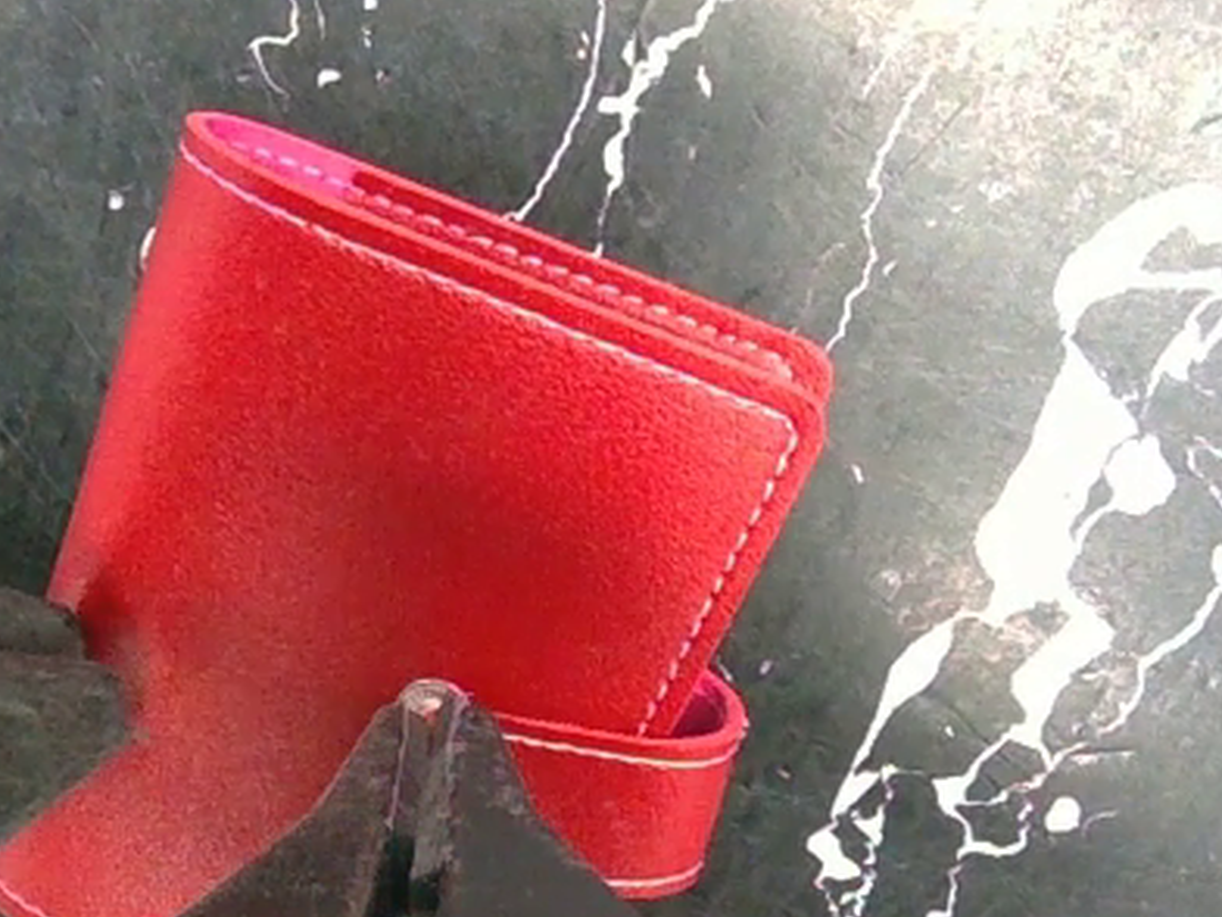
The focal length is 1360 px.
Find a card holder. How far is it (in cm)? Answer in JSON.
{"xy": [456, 447], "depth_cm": 14.3}
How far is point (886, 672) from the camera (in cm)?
16.3
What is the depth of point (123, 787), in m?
0.17
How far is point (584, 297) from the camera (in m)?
0.14
